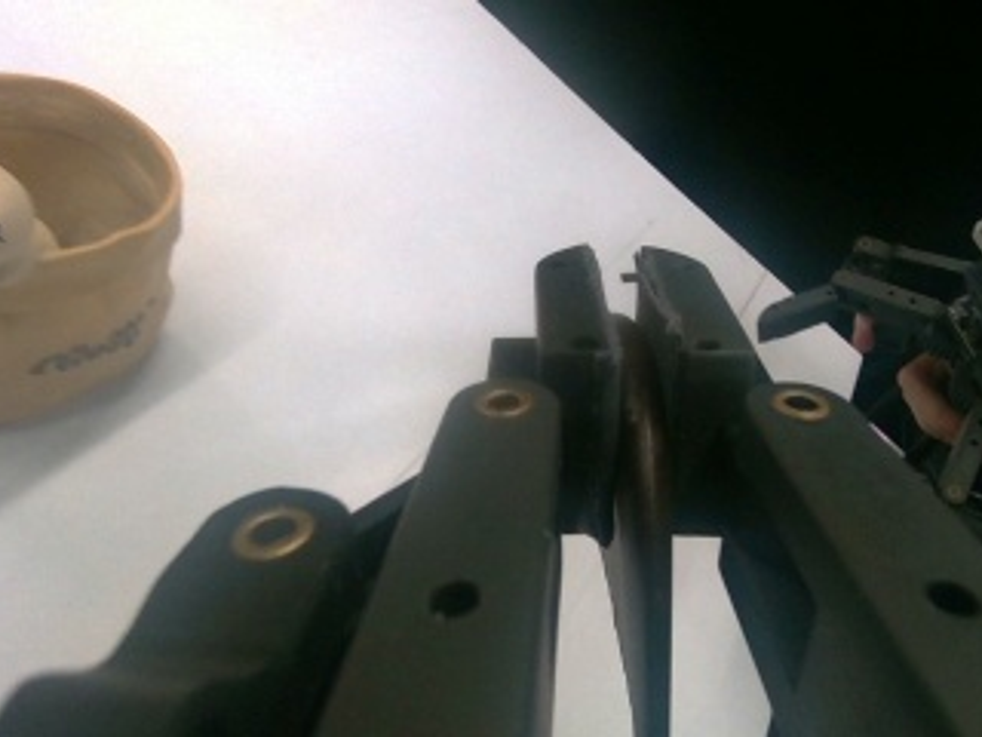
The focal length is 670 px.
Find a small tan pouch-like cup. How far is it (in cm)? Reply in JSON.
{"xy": [35, 339], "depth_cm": 18.6}
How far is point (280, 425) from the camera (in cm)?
26.0
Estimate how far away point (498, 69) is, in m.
0.49
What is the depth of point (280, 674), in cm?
5.1
